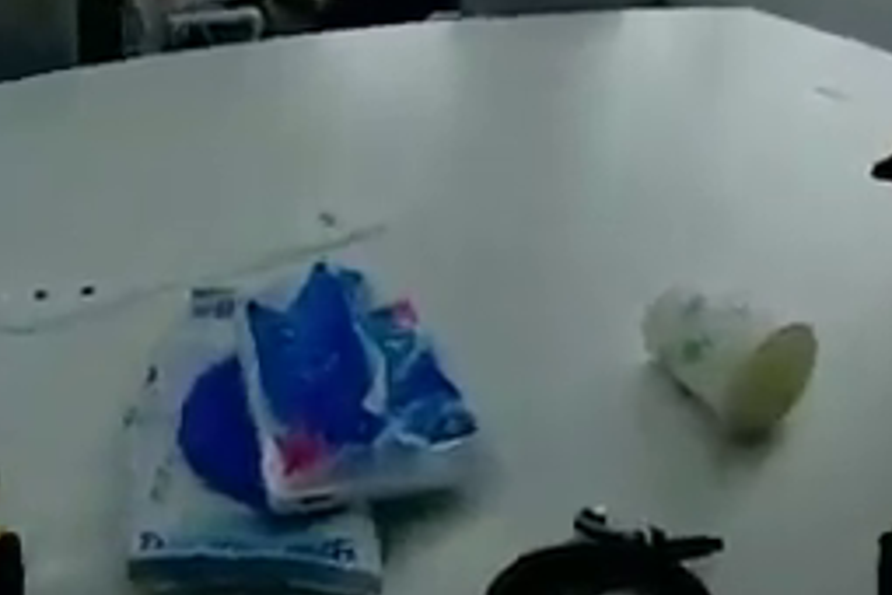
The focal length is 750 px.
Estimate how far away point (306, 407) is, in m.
0.338
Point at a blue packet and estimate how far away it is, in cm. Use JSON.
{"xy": [358, 407], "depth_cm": 33.2}
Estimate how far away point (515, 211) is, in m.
0.588
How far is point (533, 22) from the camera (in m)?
1.186
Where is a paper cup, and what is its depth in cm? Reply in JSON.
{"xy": [739, 358], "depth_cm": 37.2}
